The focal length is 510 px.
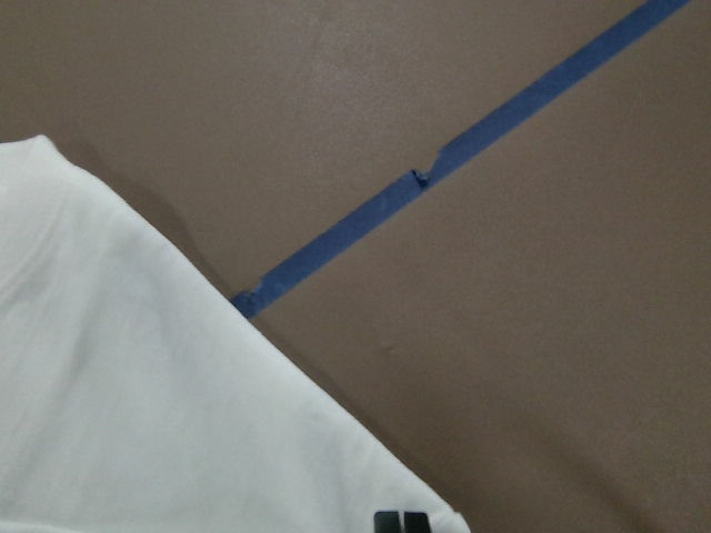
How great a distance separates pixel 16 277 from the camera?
0.622ft

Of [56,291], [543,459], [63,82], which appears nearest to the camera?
[543,459]

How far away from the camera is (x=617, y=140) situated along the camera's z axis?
0.182m

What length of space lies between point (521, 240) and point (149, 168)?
0.141 m

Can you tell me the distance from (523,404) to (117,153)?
17.5 centimetres

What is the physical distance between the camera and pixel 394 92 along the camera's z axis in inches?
7.65

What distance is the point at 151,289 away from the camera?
181 millimetres

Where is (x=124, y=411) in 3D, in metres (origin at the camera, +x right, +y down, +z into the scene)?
(-0.079, 0.050, 0.175)

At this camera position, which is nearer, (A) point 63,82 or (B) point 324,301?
(B) point 324,301

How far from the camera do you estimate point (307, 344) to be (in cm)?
17.6

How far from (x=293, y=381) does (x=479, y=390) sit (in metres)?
0.061

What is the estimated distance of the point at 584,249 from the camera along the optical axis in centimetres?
17.5

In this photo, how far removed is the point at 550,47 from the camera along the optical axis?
19.3 centimetres

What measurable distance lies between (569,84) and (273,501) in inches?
7.01

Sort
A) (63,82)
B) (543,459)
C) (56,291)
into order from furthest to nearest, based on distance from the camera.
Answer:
(63,82)
(56,291)
(543,459)

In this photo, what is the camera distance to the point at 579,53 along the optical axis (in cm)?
19.1

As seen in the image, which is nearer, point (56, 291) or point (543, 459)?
point (543, 459)

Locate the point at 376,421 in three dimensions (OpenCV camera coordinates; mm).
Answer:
(6, 51, 169)

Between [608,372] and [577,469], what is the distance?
1.26 inches

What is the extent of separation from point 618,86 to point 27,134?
229mm

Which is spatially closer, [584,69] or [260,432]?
[260,432]

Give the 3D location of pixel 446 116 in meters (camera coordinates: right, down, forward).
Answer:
(0.033, -0.055, 0.190)

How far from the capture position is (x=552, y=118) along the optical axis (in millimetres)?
186
